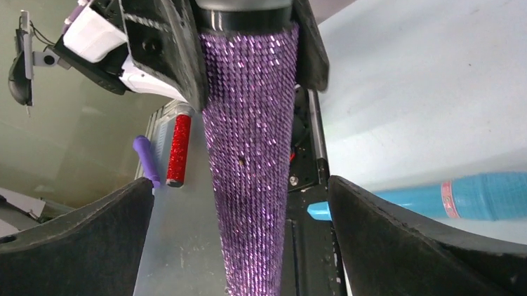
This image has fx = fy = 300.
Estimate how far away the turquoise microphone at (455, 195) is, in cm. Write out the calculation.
True size ≈ 3.7 cm
Edge pixels: (455, 179), (457, 217)
Size in pixels = √((457 − 455)² + (217 − 179)²) = 38 px
Distance = focal length × true size / size in pixels = 300 × 3.7 / 38 = 29.2 cm
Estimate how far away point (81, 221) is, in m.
0.09
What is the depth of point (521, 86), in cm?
32.4
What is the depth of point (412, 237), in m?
0.08
